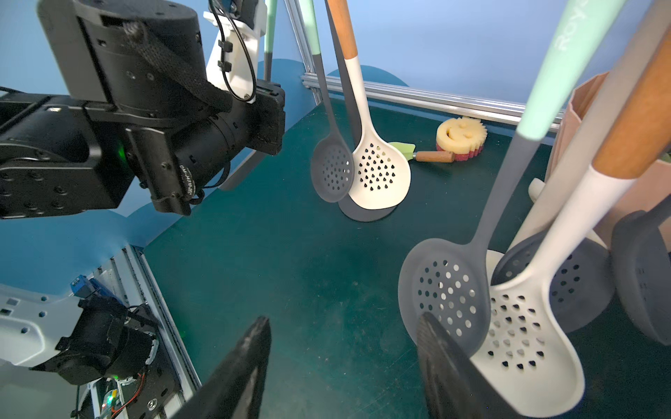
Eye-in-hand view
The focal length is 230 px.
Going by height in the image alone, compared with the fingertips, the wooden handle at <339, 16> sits higher.
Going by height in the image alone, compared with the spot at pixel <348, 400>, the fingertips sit higher.
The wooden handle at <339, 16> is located 27cm from the end effector's fingertips.
